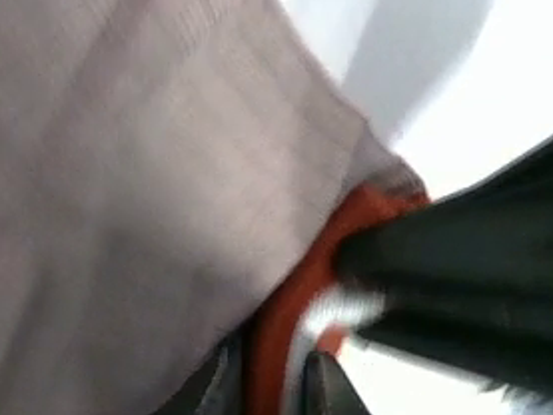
camera depth of the surface at [308, 264] = 14.8 centimetres
the surface at [252, 244] depth (from camera) = 13.9 centimetres
point-to-point distance the surface at [438, 60]–the surface at [234, 212] = 6.6 centimetres
larger camera distance the surface at [54, 92] or the surface at [252, 32] = the surface at [252, 32]
camera proximity the surface at [234, 212] vs the surface at [438, 60] = the surface at [234, 212]
est. distance the surface at [308, 264] to the surface at [314, 100] = 3.0 centimetres
range to the surface at [314, 100] = 14.1 centimetres
